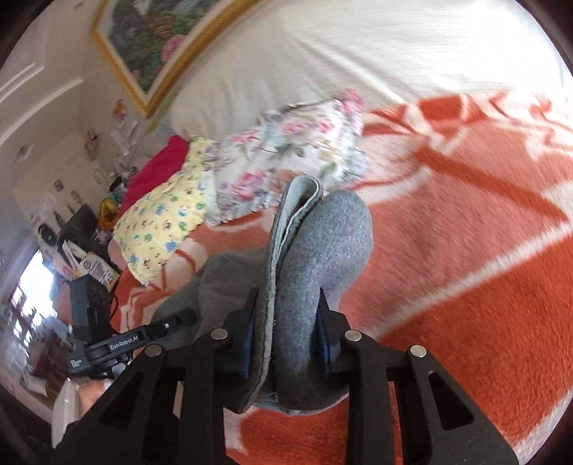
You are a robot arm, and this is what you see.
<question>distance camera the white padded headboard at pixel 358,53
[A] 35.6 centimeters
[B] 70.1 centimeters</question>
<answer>[A] 35.6 centimeters</answer>
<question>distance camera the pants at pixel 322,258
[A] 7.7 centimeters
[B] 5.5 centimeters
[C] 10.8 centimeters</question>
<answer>[C] 10.8 centimeters</answer>
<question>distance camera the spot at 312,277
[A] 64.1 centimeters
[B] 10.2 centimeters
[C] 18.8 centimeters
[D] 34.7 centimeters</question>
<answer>[B] 10.2 centimeters</answer>
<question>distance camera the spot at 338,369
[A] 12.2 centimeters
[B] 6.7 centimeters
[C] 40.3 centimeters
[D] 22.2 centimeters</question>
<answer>[B] 6.7 centimeters</answer>
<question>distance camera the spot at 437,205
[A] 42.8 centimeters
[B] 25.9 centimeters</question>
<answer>[B] 25.9 centimeters</answer>
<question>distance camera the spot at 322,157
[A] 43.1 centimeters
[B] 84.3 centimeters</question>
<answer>[A] 43.1 centimeters</answer>
